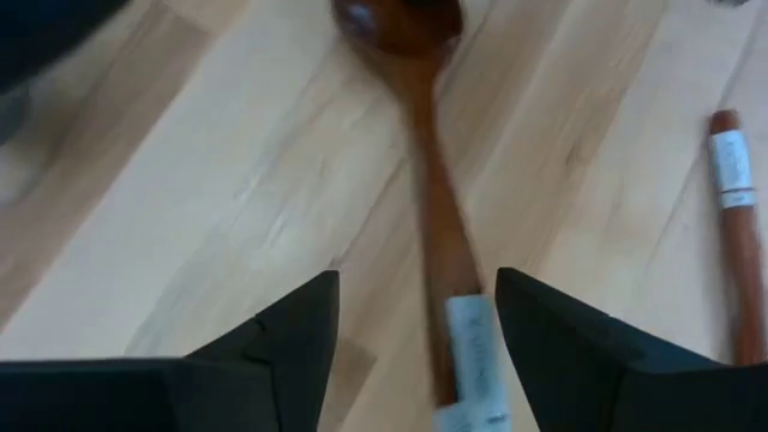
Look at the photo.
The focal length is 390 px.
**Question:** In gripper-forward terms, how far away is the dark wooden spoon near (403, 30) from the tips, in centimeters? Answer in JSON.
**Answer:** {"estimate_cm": 7.3}

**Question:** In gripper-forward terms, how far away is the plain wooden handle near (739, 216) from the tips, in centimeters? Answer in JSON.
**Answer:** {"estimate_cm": 6.9}

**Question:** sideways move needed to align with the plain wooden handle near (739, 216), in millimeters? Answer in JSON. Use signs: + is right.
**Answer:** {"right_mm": 150}

